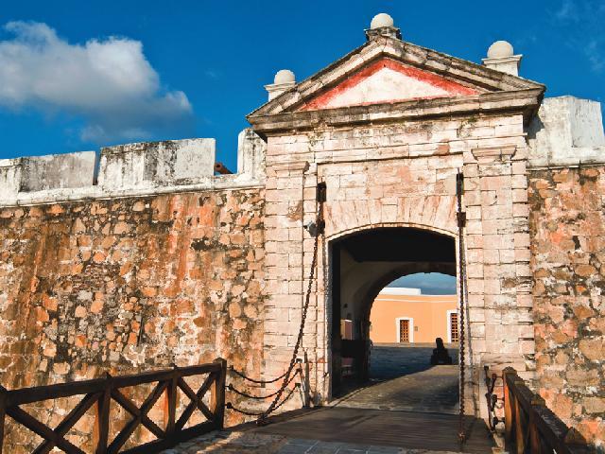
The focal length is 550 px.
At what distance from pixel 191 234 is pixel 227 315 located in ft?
4.05

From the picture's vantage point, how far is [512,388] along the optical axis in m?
4.59

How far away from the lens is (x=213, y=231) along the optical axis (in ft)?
23.9

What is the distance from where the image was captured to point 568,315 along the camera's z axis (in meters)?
5.82

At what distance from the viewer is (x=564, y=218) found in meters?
6.04

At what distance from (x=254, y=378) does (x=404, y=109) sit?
3.71 m

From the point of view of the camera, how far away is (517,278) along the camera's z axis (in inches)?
231

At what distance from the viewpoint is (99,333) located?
7.46 meters

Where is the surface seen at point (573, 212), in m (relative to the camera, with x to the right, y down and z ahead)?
(2.99, -0.16, 6.03)

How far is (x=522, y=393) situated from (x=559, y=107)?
149 inches

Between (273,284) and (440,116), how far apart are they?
282cm

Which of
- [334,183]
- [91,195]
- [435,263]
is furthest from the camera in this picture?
[435,263]

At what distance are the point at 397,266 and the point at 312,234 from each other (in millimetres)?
5448

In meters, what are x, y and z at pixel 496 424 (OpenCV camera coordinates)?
(1.88, 1.90, 5.27)

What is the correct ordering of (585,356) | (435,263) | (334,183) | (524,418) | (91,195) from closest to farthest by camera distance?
1. (524,418)
2. (585,356)
3. (334,183)
4. (91,195)
5. (435,263)

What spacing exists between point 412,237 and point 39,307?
5.71 m

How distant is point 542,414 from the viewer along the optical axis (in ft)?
10.6

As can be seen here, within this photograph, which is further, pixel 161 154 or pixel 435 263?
pixel 435 263

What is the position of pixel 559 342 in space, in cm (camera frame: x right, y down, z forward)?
(272, 123, 579)

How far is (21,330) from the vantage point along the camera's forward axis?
7871 millimetres

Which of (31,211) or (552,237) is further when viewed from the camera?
(31,211)

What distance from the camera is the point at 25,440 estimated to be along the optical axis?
7.47 metres

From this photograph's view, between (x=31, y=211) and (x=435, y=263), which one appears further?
(x=435, y=263)
